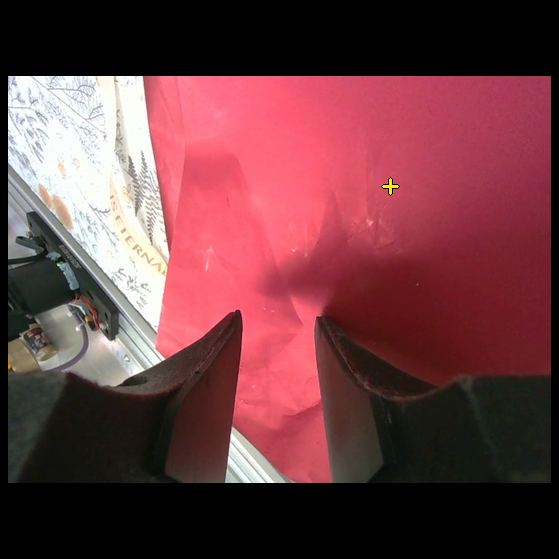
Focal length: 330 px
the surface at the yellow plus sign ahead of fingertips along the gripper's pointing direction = 0.6 inches
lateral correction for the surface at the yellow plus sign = right
